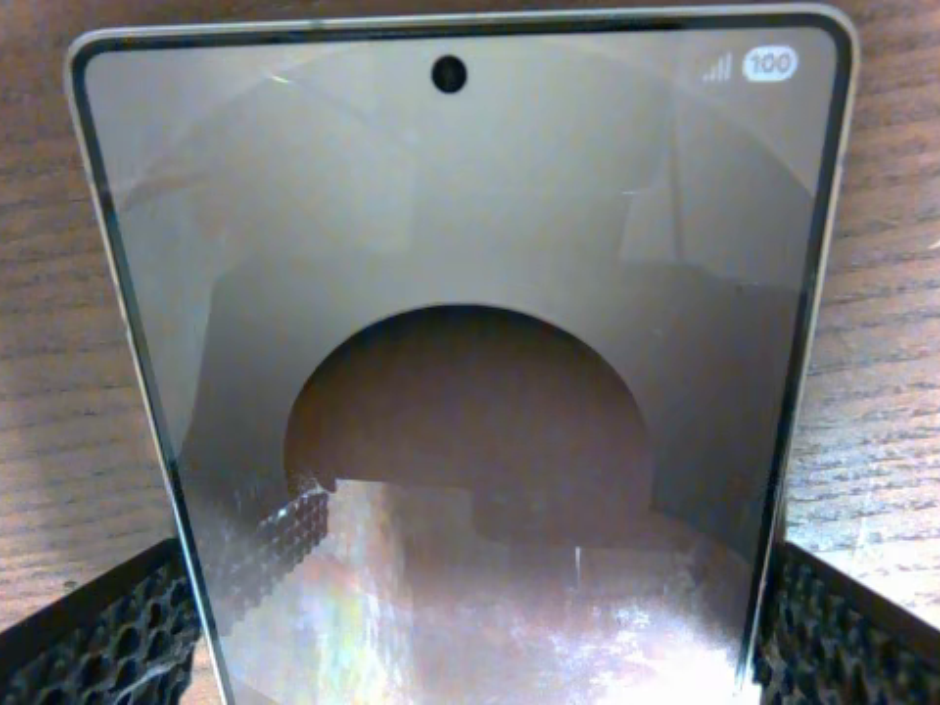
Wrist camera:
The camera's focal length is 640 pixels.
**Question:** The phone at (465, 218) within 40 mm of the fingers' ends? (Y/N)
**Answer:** N

